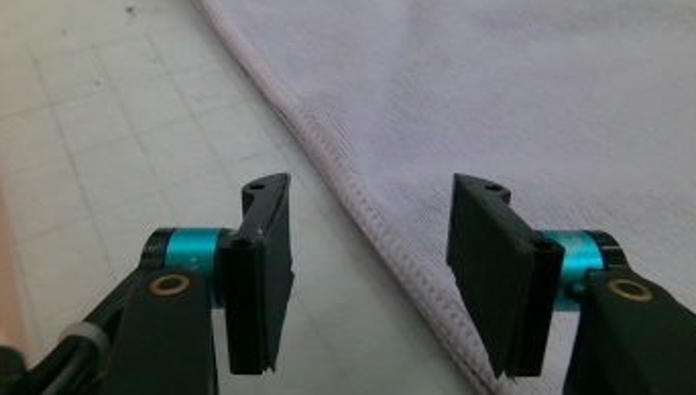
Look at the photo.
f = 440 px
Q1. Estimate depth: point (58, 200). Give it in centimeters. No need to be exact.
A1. 12

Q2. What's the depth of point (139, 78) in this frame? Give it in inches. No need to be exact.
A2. 6

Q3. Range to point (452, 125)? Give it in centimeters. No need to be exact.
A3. 17

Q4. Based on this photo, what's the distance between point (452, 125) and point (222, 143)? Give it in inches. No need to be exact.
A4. 3

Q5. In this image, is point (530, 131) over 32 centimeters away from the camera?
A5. nope

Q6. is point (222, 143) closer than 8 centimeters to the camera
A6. nope

